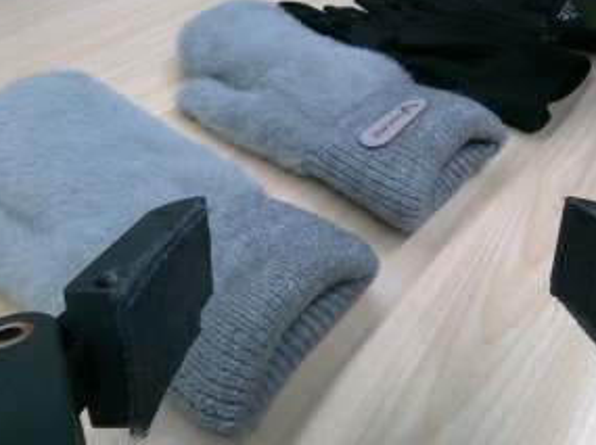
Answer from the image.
1. How wide is the ribbed cuff at 400,176 where the fingers would close on it? Tell me briefly.
The real width of the ribbed cuff at 400,176 is roughly 6.9 cm.
2. For this image, determine the depth of the mitten at 308,99. Tell me briefly.
The mitten at 308,99 sits 22.6 cm from the camera.
